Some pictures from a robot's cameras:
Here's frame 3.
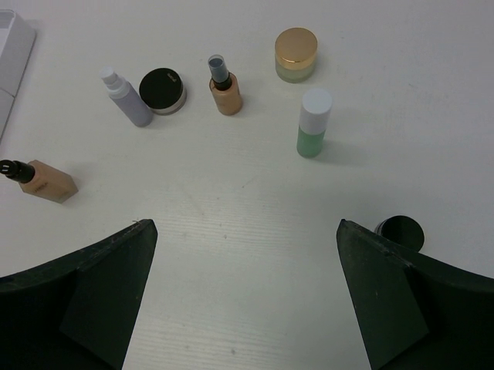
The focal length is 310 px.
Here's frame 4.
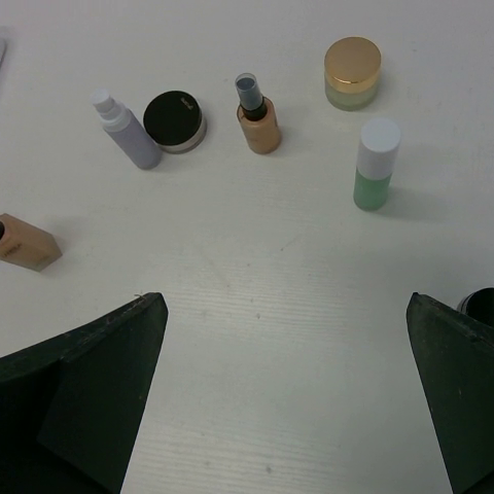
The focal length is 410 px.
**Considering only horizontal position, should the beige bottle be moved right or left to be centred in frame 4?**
right

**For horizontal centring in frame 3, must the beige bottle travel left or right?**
right

